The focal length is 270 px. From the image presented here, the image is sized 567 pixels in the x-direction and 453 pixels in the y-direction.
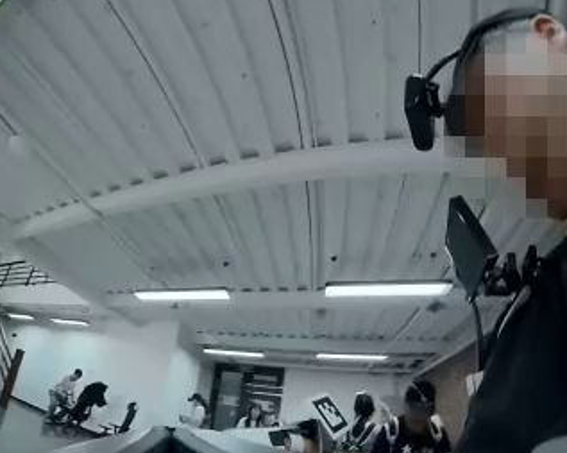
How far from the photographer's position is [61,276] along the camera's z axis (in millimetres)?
2863

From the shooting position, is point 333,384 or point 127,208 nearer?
point 127,208

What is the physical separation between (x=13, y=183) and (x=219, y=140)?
207.7cm

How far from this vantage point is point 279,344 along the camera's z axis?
4.904 metres

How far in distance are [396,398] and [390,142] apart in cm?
581.7

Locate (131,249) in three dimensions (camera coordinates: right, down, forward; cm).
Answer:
(-171.2, 21.5, 277.7)

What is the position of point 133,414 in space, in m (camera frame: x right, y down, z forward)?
(-2.149, 2.942, 3.083)

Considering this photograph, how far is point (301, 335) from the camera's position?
16.191 feet

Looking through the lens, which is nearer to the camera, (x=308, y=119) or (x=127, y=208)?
(x=308, y=119)

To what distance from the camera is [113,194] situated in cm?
204.6

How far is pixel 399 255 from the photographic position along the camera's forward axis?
288.8cm

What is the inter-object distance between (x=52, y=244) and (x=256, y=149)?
2.844 meters

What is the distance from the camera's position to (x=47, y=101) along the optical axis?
1.353 meters

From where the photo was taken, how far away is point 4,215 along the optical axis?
6.875 feet

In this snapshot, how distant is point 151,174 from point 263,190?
2.967 feet

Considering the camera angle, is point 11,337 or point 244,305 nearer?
point 244,305

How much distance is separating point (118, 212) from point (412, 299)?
353.9 centimetres

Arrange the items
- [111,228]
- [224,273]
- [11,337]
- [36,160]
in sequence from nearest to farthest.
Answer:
[36,160], [111,228], [224,273], [11,337]

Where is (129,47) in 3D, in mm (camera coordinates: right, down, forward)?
(-736, -1057, 1276)

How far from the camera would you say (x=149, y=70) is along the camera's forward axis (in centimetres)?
140.4

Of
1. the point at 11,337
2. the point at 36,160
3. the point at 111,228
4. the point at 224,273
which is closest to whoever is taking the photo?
the point at 36,160

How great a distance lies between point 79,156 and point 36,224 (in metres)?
1.193

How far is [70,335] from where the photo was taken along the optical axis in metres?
4.163
